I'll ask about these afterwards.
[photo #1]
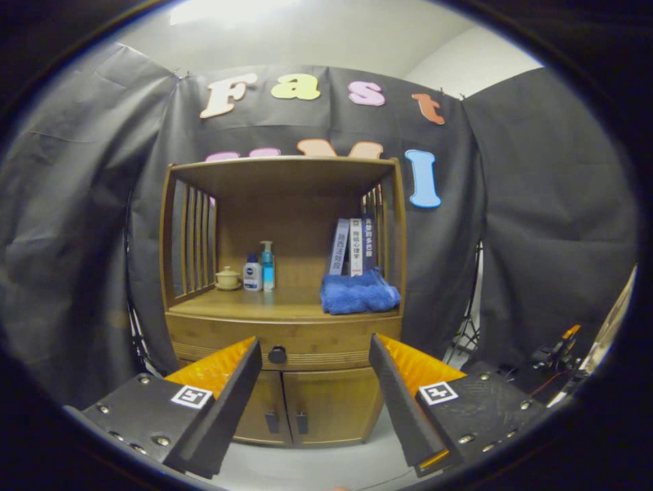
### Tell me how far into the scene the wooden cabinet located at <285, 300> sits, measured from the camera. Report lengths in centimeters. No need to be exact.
57

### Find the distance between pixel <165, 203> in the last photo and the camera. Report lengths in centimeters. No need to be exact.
42

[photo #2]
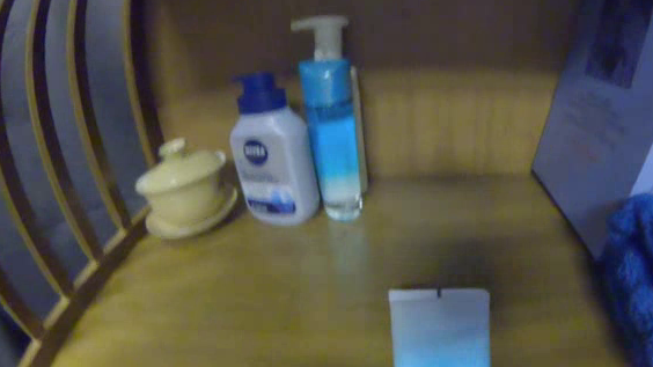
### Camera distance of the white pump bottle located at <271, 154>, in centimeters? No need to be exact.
28

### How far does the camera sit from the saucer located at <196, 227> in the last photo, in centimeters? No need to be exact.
31

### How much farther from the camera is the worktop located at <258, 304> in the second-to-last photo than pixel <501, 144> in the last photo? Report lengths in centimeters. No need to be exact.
19

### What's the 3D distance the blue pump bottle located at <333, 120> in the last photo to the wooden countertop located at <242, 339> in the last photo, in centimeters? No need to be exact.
18

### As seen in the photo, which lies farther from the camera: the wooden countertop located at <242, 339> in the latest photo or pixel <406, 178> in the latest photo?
pixel <406, 178> in the latest photo

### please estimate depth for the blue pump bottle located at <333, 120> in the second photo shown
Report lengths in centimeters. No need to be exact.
28

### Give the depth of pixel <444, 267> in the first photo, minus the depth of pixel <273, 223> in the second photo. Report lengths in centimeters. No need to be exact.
58

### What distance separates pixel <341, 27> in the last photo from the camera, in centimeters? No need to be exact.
28

